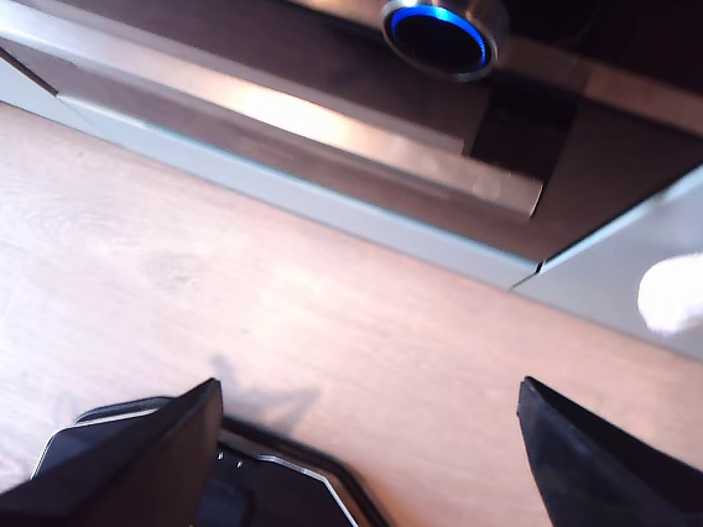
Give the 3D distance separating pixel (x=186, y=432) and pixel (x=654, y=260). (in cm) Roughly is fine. 38 cm
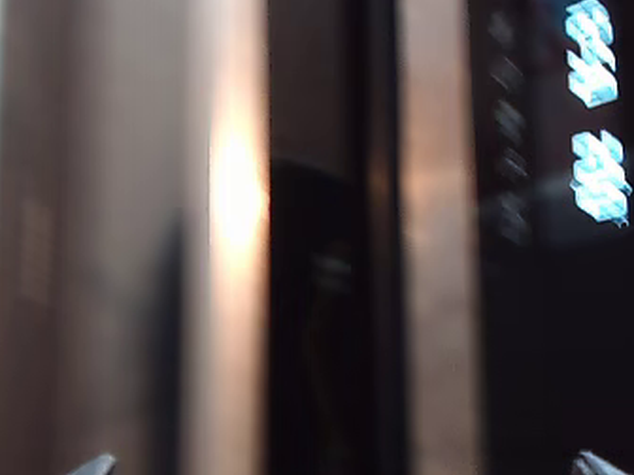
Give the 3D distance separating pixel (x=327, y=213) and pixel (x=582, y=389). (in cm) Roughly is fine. 12 cm
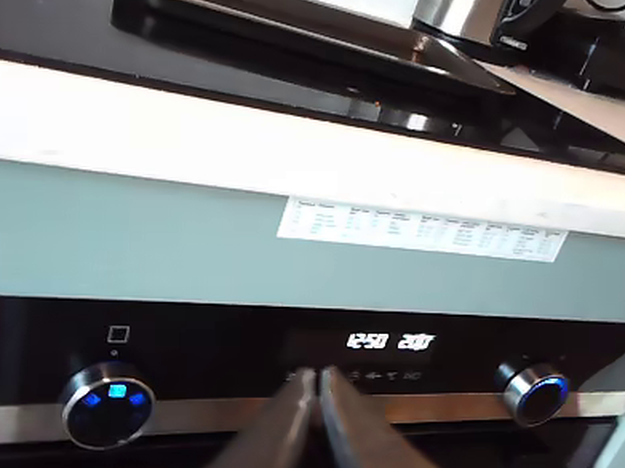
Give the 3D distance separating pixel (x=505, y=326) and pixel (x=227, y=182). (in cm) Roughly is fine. 25 cm
